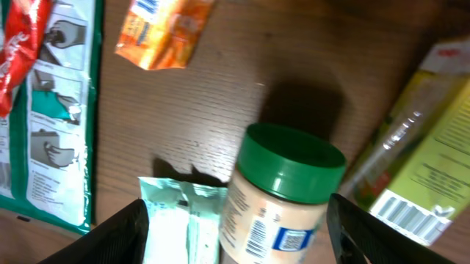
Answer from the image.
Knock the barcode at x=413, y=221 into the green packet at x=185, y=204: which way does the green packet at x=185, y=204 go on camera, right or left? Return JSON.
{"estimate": "left"}

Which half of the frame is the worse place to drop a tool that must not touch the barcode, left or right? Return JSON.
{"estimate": "right"}

